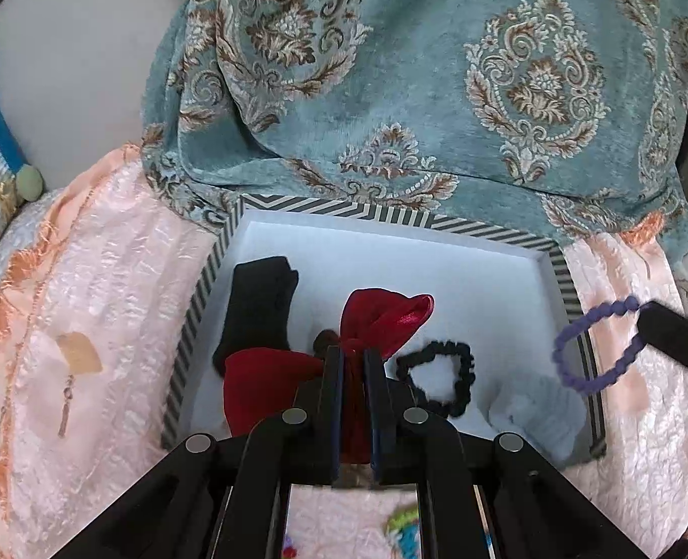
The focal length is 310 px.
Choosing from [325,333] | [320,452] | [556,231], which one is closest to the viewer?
[320,452]

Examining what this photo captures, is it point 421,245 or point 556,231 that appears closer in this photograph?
point 421,245

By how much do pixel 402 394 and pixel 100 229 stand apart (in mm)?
361

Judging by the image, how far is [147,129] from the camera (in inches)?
10.39

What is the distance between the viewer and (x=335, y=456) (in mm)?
69

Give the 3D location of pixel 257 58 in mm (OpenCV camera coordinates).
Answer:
(-88, -223, 247)

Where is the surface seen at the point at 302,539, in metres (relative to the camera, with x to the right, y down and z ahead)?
(-0.028, 0.170, 0.149)

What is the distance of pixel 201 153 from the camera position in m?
0.294

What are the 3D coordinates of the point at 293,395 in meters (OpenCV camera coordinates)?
(-0.020, 0.045, 0.113)

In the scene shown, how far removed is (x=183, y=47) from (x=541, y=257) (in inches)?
17.52

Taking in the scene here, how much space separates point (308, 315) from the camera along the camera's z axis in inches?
9.55

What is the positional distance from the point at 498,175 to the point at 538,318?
0.175 m

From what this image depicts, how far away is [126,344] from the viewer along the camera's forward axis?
0.218m

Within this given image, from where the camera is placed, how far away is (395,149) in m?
0.317

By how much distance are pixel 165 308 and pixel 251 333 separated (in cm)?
9.3

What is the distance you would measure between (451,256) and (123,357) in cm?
31.5

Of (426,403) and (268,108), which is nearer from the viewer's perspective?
(426,403)

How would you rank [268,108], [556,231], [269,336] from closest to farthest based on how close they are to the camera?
[269,336]
[268,108]
[556,231]

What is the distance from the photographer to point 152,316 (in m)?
0.216

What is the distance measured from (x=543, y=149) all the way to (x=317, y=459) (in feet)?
1.336

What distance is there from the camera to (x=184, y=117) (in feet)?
0.859

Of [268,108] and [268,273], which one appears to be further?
[268,108]

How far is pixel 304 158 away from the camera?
1.062 ft
